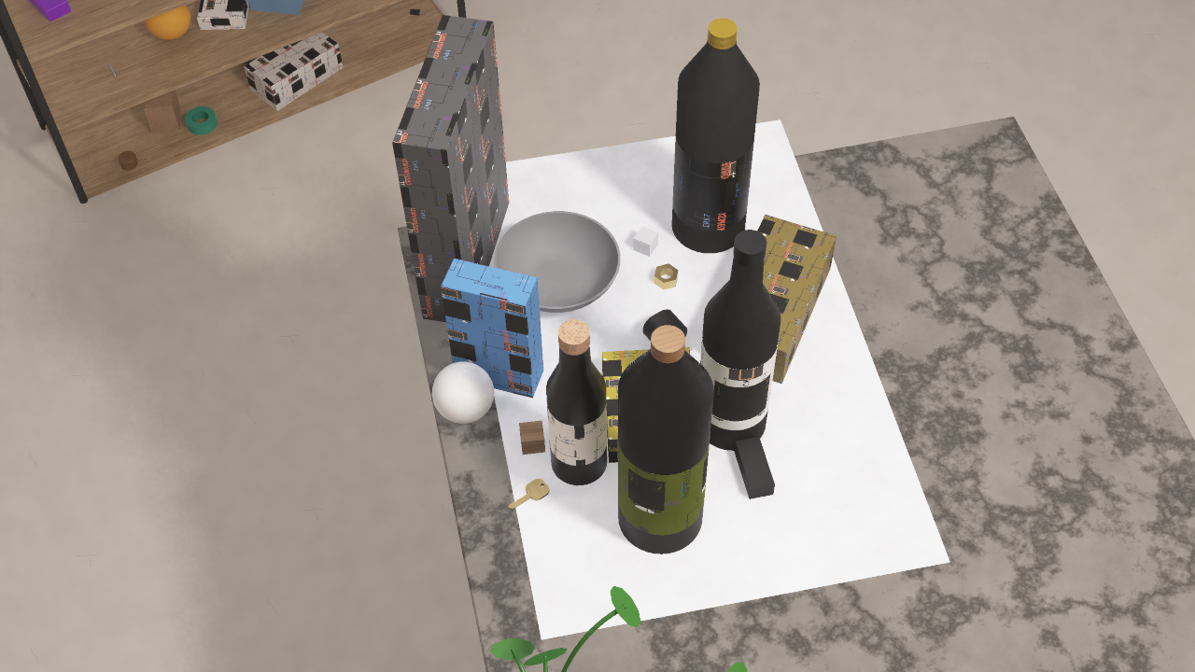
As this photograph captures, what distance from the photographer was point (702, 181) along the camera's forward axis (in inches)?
65.85

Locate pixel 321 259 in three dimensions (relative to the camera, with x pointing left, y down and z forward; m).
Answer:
(0.501, -0.138, 2.723)

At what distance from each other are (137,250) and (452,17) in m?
1.350

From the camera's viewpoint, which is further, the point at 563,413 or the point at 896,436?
the point at 896,436

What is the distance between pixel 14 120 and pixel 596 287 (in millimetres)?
1709

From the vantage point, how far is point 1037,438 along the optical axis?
63.43 inches

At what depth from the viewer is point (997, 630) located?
147.8 cm

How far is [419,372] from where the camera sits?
257.0cm

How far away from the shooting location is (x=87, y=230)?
2.772 meters

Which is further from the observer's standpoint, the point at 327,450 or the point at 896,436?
the point at 327,450

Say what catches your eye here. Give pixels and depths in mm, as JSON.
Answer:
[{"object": "nut", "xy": [666, 272], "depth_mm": 1747}, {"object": "box", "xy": [453, 157], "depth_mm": 1508}]

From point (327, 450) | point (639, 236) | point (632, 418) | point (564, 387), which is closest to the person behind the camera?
point (632, 418)

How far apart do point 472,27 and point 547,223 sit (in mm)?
273

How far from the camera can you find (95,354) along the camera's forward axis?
2.602 m

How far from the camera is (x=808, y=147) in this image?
9.432ft

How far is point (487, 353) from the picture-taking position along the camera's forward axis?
1.605 m

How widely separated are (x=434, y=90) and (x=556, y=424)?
36.3 centimetres

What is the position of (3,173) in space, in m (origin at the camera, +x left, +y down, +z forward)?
(1.135, -0.311, 2.860)
